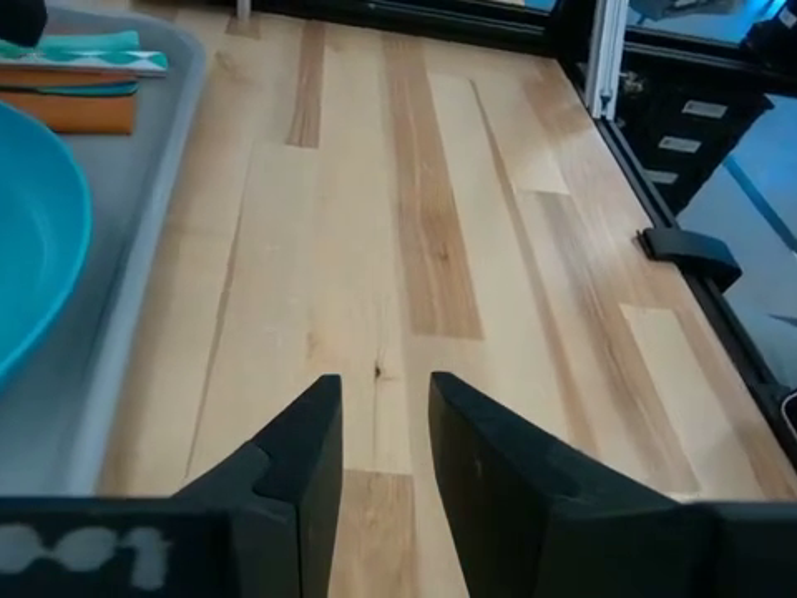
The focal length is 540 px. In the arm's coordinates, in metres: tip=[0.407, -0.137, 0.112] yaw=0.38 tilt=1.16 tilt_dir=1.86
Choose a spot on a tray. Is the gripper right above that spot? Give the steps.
Tray: at (148, 249)
Spot straight below the gripper: (312, 589)
Offset right in the picture: about -0.088 m
Offset up in the picture: about 0.134 m
Picture right, in the arm's axes = (cos(yaw), sin(yaw)) = (cos(0.38), sin(0.38)) = (0.929, 0.371)
Picture up, in the arm's axes = (-sin(yaw), cos(yaw)) = (-0.371, 0.929)
Move = offset right * picture right + offset up * picture up = -0.088 * (0.929, 0.371) + 0.134 * (-0.371, 0.929) = (-0.131, 0.092) m
New position = tip + move = (0.407, -0.137) + (-0.131, 0.092) = (0.276, -0.045) m
Distance to move = sqrt((-0.131)^2 + 0.092^2) = 0.160 m
Lined up (within 0.02 m)? 0.160 >= 0.02, so no
